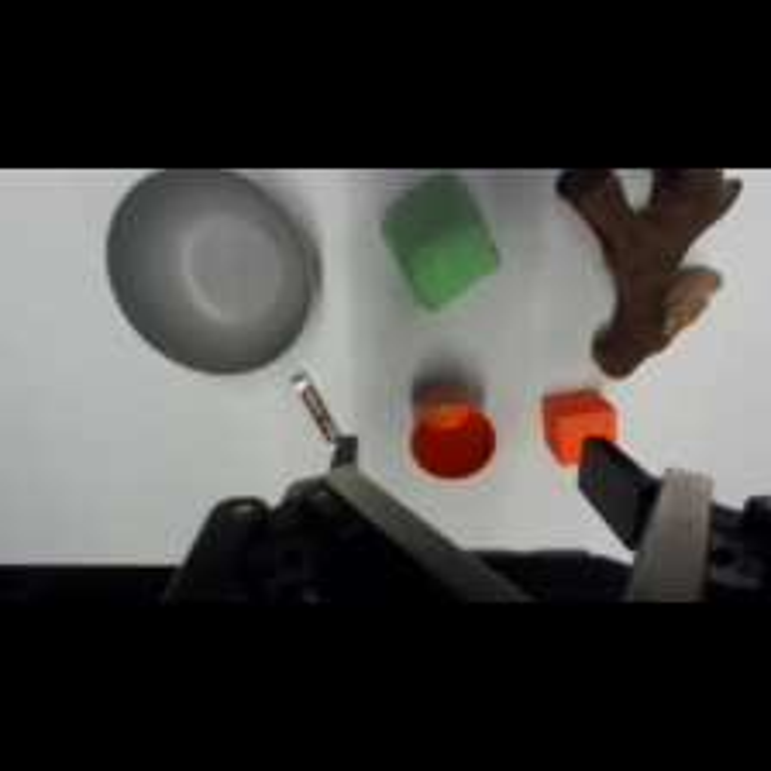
For it to be horizontally centred in the picture, the small orange block at x=569, y=418 would have to travel to the left.
Answer: to be horizontally centred in the photo, the grey bowl at x=201, y=263 moves right.
Carrying the grey bowl at x=201, y=263 to the green block at x=438, y=239 means a horizontal move to the right in the frame.
Measured along the camera's axes, the move that sends the orange cup at x=452, y=438 to where the small orange block at x=569, y=418 is comes to 10.8 cm right, 2.4 cm up and 3.4 cm back.
Vertical direction in the photo, the small orange block at x=569, y=418 to the grey bowl at x=201, y=263: up.
